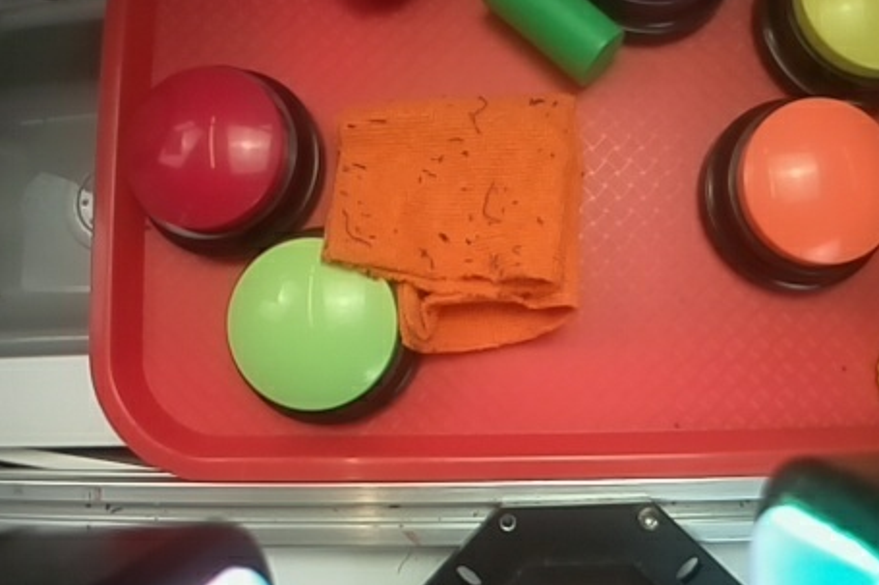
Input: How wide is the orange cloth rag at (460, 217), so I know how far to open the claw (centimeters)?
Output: 10.4 centimeters.
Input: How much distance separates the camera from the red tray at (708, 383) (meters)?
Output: 0.291 meters.
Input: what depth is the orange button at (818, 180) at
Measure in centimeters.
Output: 26.2 centimeters.
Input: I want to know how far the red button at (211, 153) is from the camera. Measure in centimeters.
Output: 25.6 centimeters.
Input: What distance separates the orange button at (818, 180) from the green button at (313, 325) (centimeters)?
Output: 21.5 centimeters.
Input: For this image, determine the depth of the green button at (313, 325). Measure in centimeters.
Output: 25.3 centimeters.
